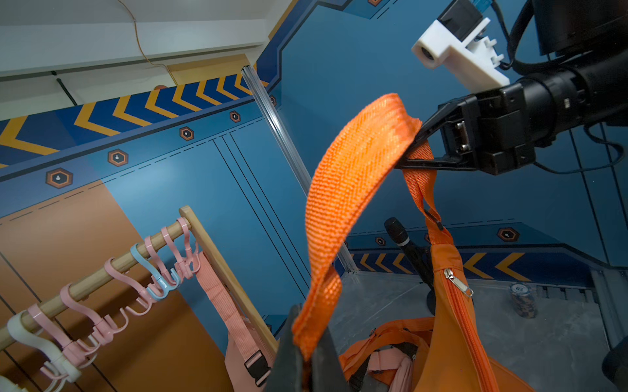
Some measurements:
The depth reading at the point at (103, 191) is 56.1 cm.
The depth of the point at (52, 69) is 153.9 cm.
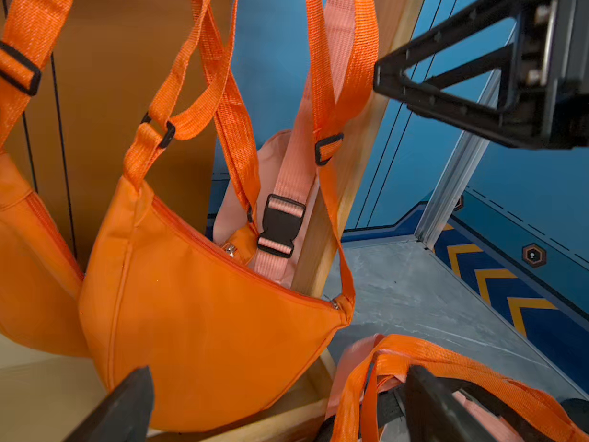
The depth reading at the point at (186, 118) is 22.4 cm.
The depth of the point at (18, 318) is 25.8 cm.
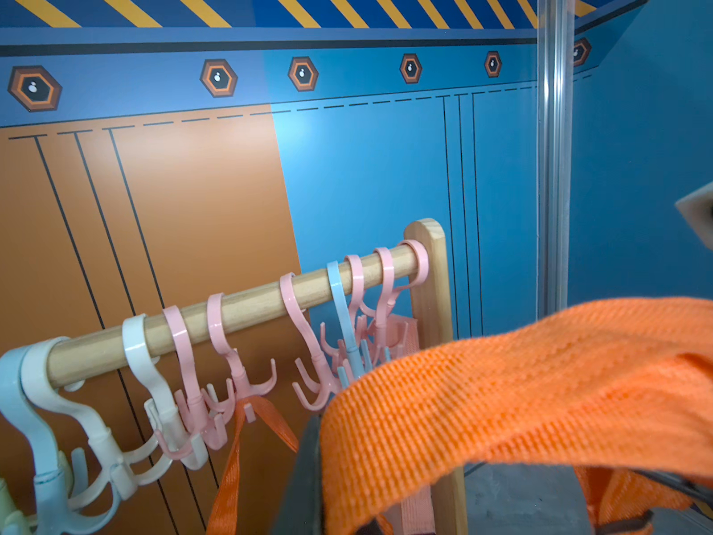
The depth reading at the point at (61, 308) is 33.3 cm.
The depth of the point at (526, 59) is 63.6 cm.
